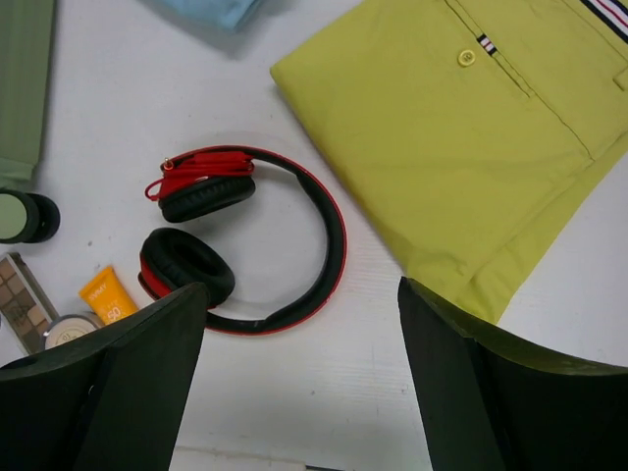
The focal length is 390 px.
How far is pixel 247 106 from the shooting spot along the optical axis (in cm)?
39.9

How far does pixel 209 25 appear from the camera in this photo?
1.238 ft

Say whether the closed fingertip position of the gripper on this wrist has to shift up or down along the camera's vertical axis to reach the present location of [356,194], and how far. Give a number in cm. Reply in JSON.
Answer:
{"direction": "up", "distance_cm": 5.9}

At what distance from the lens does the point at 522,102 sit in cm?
33.7

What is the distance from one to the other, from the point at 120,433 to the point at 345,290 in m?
0.306

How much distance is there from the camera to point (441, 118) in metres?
0.348

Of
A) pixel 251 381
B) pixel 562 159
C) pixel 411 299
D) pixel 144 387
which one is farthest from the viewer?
pixel 251 381

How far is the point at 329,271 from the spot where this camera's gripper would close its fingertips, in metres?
0.204

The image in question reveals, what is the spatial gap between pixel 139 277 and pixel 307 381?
0.616 ft

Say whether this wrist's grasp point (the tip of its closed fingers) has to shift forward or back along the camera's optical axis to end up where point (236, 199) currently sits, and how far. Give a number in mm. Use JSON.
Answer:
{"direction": "forward", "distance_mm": 192}

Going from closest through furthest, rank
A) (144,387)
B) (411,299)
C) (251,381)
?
(144,387) → (411,299) → (251,381)

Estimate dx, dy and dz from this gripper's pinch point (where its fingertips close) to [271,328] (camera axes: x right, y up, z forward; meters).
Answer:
(-0.036, -0.063, 0.208)

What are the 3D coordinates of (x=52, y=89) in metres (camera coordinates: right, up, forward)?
(-0.294, 0.166, 0.428)

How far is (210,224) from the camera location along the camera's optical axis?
1.318 feet

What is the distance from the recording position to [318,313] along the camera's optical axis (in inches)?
15.15

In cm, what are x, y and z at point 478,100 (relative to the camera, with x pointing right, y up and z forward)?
(14.5, 12.3, 34.4)

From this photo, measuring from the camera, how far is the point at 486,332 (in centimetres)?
9.1

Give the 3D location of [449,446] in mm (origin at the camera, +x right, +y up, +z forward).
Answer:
(33, -51, 95)

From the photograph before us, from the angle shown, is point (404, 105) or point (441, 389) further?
point (404, 105)

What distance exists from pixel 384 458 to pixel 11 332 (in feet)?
1.385

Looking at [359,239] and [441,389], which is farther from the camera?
[359,239]

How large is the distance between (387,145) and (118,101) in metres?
0.295

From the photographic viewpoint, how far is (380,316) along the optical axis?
0.376 meters

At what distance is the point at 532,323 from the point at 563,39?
25.1 cm

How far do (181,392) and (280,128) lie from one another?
1.042ft

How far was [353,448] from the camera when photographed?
0.378 metres

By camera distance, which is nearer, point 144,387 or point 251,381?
point 144,387
